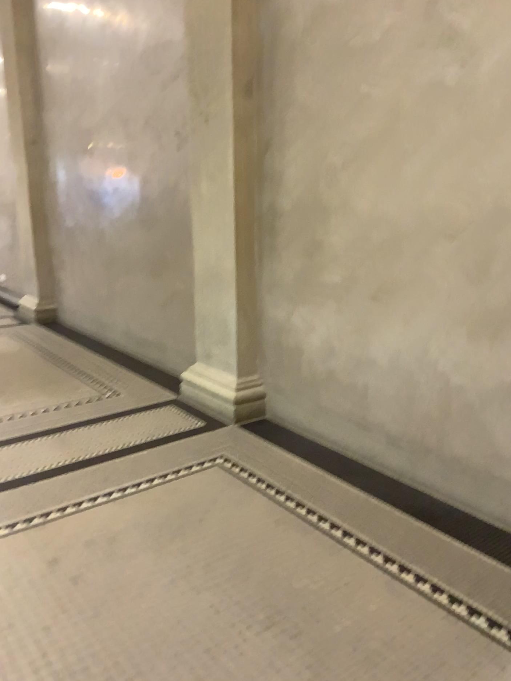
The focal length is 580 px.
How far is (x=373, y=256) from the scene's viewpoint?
307 centimetres

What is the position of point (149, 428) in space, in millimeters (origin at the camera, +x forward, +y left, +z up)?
(3906, 710, -589)

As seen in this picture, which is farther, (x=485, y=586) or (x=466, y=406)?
(x=466, y=406)

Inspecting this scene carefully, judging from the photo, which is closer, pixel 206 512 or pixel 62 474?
pixel 206 512

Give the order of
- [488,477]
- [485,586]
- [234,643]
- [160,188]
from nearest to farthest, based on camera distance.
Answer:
[234,643] < [485,586] < [488,477] < [160,188]

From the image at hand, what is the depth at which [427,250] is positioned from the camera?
278 centimetres

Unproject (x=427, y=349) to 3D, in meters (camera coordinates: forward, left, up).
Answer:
(2.87, -0.85, -0.04)

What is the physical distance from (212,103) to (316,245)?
3.90 ft

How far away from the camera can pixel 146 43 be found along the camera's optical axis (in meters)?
4.63

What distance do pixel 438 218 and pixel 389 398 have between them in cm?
98

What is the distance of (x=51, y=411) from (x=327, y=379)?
203 centimetres

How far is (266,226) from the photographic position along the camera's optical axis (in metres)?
3.74

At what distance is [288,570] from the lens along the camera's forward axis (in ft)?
7.86

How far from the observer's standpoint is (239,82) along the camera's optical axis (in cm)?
364

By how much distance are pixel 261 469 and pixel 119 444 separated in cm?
95

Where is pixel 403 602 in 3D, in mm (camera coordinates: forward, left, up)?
(2206, -561, -995)

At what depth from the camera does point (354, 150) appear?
306 centimetres

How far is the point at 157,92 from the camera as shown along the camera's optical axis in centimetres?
458

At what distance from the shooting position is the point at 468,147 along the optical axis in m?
2.54

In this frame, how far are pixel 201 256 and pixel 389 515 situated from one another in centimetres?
214

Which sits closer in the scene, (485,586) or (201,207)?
(485,586)

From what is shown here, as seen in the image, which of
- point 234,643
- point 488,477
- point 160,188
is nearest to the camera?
point 234,643

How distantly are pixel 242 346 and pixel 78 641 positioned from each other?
230 cm
